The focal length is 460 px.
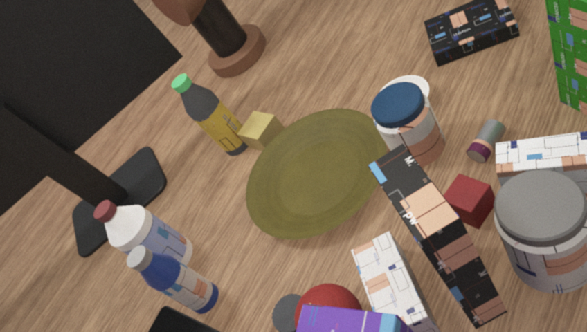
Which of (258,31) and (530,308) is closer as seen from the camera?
(530,308)

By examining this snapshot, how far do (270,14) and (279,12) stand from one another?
2.7 centimetres

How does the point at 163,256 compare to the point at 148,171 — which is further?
the point at 148,171

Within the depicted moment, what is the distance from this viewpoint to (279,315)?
57.2 cm

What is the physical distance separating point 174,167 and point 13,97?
29.2 centimetres

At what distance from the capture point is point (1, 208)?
83.0cm

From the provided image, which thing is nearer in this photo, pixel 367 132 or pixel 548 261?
pixel 548 261

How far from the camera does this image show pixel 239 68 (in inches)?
38.11

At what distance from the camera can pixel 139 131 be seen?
1059mm

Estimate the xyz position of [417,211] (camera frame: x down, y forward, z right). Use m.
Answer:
(0.035, 0.351, 0.094)

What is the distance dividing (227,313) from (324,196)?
0.693 ft

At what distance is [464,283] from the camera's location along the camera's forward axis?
15.59 inches

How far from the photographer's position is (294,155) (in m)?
0.74

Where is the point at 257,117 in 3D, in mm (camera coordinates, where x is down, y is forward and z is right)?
(-84, 794, -62)

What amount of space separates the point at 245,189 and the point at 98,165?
476mm

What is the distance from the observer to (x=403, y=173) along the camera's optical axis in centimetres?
37.9

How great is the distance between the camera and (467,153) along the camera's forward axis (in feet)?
1.88
